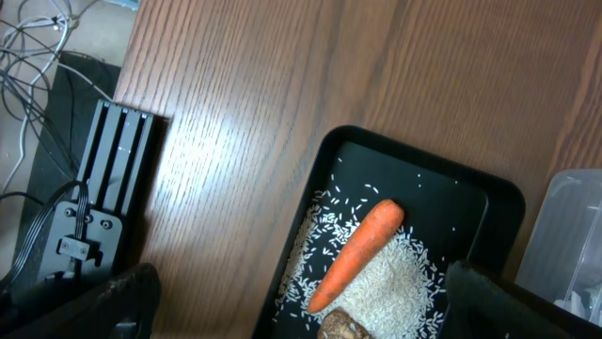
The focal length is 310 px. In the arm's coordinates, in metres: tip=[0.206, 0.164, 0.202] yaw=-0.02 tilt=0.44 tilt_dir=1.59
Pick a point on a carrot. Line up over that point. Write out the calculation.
Carrot: pixel (372, 234)
Going straight down, the gripper lands at: (305, 201)
Gap right in the image ≈ 0.063 m
Gap up in the image ≈ -0.030 m
Image right, in the arm's axes = (cos(yaw), sin(yaw)) = (cos(-0.02), sin(-0.02)) = (1.000, -0.020)
Image up, in the arm's axes = (-sin(yaw), cos(yaw)) = (0.020, 1.000)
Move = gap right × image right + gap up × image up = 0.063 × (1.000, -0.020) + (-0.030) × (0.020, 1.000) = (0.062, -0.031) m
New position = tip + move = (0.206, 0.164) + (0.062, -0.031) = (0.268, 0.133) m
Distance to move = √(0.062² + (-0.031)²) = 0.069 m
Lined up before moving (within 0.02 m)? 0.069 ≥ 0.02, so no
